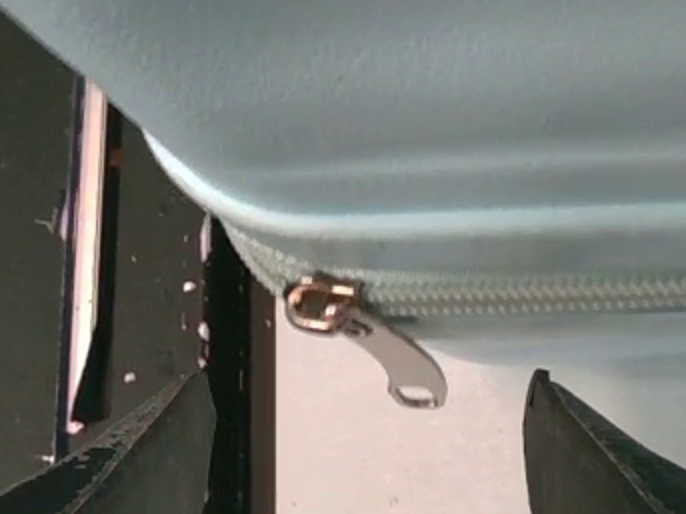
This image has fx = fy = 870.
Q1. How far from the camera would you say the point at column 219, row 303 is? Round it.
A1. The point at column 219, row 303 sits about 30 cm away.

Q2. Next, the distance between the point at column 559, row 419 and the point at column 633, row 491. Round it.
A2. Roughly 3 cm in a straight line.

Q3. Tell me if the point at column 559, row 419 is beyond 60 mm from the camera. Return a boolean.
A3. true

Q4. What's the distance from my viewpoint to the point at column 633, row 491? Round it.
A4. 9 cm or so.

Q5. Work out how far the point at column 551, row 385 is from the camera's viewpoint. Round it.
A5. Around 13 cm.

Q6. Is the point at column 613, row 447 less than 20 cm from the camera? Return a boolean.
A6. true

